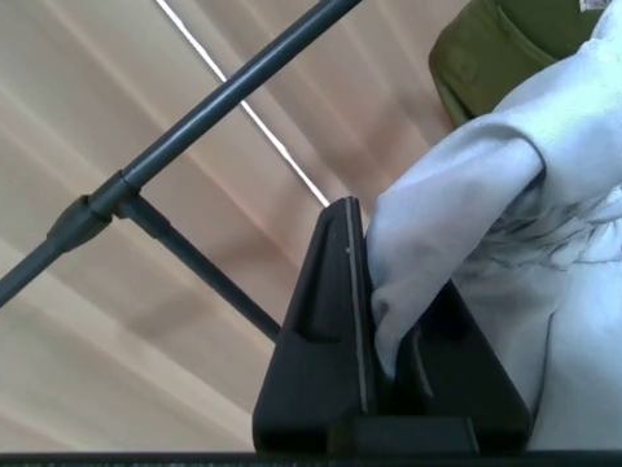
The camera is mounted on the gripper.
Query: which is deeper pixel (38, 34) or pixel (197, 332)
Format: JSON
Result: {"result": "pixel (197, 332)"}
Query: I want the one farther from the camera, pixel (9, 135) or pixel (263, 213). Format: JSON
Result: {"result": "pixel (263, 213)"}
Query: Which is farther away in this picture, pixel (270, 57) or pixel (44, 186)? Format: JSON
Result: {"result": "pixel (44, 186)"}
